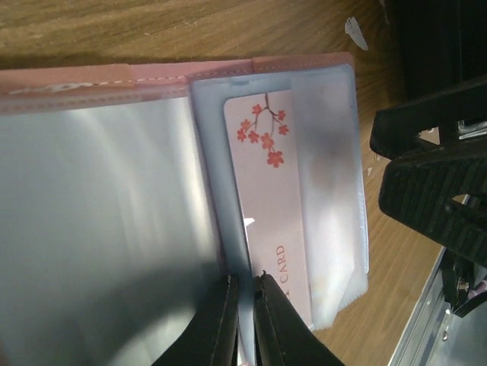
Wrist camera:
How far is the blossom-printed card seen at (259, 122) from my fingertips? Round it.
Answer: 0.05 m.
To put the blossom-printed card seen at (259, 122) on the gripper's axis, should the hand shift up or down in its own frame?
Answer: Up.
